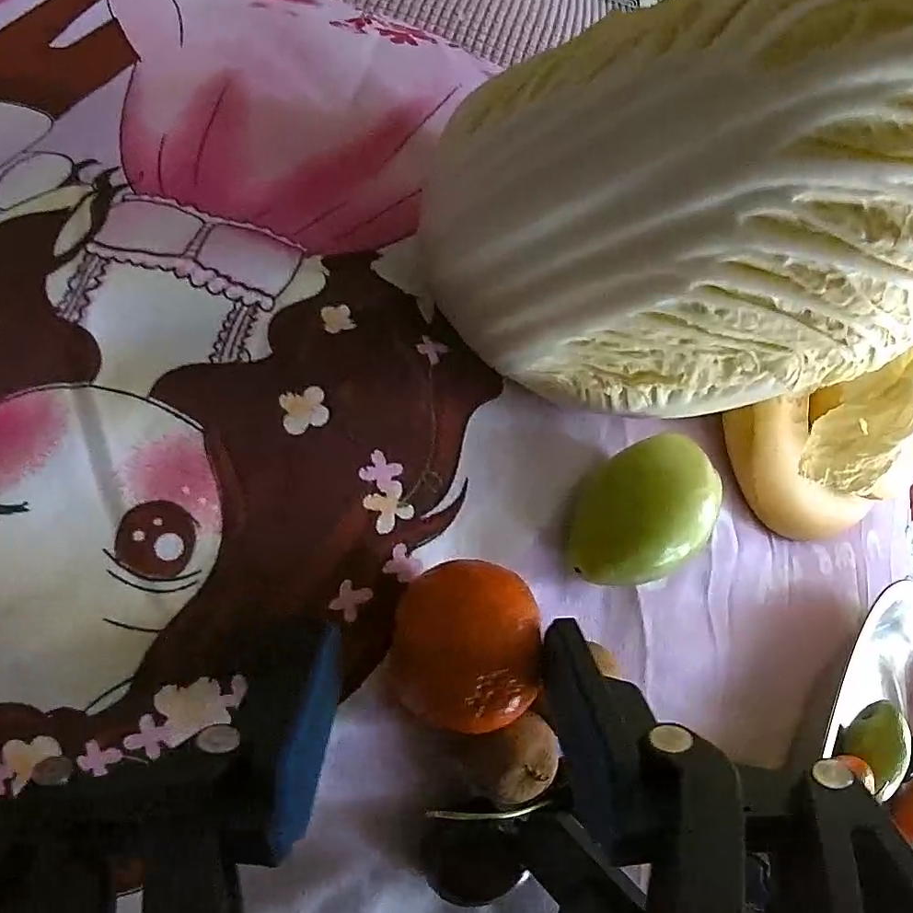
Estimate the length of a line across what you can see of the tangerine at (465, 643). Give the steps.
Real size ≈ 3.9 cm
Opposite edges: (463, 732), (467, 559)
Size in pixels = √((467 - 463)² + (732 - 559)²) = 173 px
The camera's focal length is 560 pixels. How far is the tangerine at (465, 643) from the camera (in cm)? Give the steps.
Distance = focal length × real size / size in pixels = 560 × 3.9 / 173 = 12.6 cm
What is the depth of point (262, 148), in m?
0.159
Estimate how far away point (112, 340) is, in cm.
12.2
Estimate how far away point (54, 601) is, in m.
0.105
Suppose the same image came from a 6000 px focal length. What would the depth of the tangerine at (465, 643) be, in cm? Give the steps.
Distance = focal length × real size / size in pixels = 6000 × 3.9 / 173 = 135.3 cm
